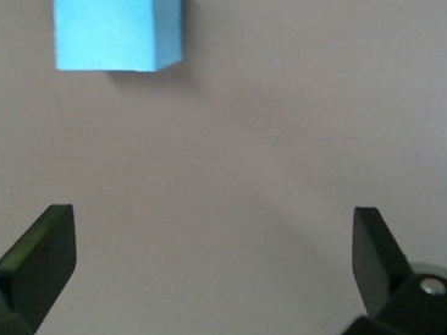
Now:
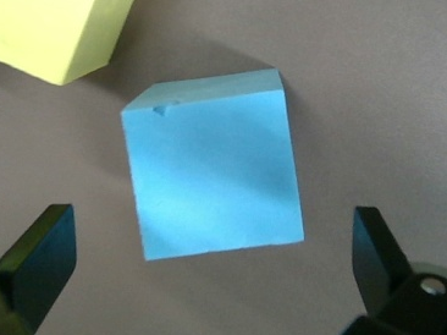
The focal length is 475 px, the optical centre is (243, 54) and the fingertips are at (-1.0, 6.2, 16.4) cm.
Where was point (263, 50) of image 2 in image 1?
out of view
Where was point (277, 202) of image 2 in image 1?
[139, 40]
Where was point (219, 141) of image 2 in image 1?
out of view
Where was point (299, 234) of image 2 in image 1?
[152, 65]
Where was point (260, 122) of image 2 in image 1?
out of view
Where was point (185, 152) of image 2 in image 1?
[87, 2]
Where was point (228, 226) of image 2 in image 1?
[108, 53]
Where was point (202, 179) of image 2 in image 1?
[95, 20]
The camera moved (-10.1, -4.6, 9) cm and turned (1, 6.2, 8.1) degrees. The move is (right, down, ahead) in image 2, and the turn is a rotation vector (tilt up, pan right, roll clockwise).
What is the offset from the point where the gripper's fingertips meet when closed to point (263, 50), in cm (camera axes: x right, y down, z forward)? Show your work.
Match in image 1: out of view, so can't triangulate
Depth ≈ 22.9 cm
Right of the camera = (x - centre x) * depth / focal length = (263 - 243) * 22.9 / 475 = 1.0 cm
Down from the camera = (y - centre y) * depth / focal length = (50 - 54) * 22.9 / 475 = -0.2 cm
Offset = (right, down, depth) - fingertips = (1.0, -0.2, 22.9) - (-1.0, 6.2, 16.4) = (2.0, -6.4, 6.5) cm
Between the fingers? no
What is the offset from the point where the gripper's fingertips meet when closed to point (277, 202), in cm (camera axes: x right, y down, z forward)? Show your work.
Match in image 1: (139, 40)
Lens distortion: small
Without the rotation = (139, 40) rotated by (-1, -6.2, -8.1) degrees = (83, 67)
Shift in x = 83 - 277 = -194 px
Pixels from centre = 83 - 243 = -160 px
Depth = (focal length * move right - pixels from centre * move ahead) / shift = (475 * (-10.1) - (-160) * 9) / (-194) = (-4797.5 - (-1440)) / (-194) = -3357.5 / (-194) = 17.3 cm
Right of the camera = (x - centre x) * depth / focal length = (277 - 243) * 17.3 / 475 = 1.2 cm
Down from the camera = (y - centre y) * depth / focal length = (202 - 54) * 17.3 / 475 = 5.4 cm
Offset = (right, down, depth) - fingertips = (1.2, 5.4, 17.3) - (-1.0, 6.2, 16.4) = (2.2, -0.8, 0.9) cm
Between the fingers? maybe
